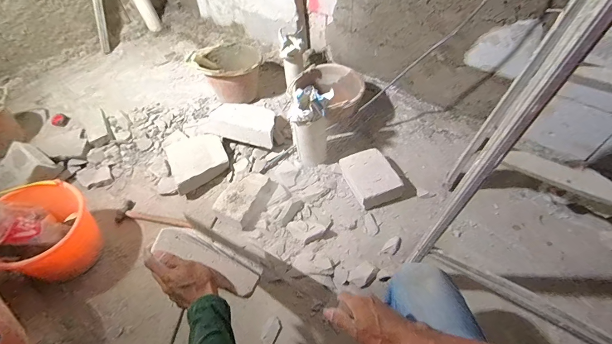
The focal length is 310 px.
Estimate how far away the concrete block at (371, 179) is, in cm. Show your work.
Edges: (358, 152), (386, 203)
Real size ≈ 20.8 cm
Size in the image = √((386 - 358)² + (203 - 152)²) = 58 px
Depth = focal length · real size / size in the image = 310 · 20.8 / 58 = 111.2 cm
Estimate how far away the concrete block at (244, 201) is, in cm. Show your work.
Edges: (263, 174), (228, 223)
Real size ≈ 21.1 cm
Size in the image = √((263 - 228)² + (223 - 174)²) = 60 px
Depth = focal length · real size / size in the image = 310 · 21.1 / 60 = 109.0 cm
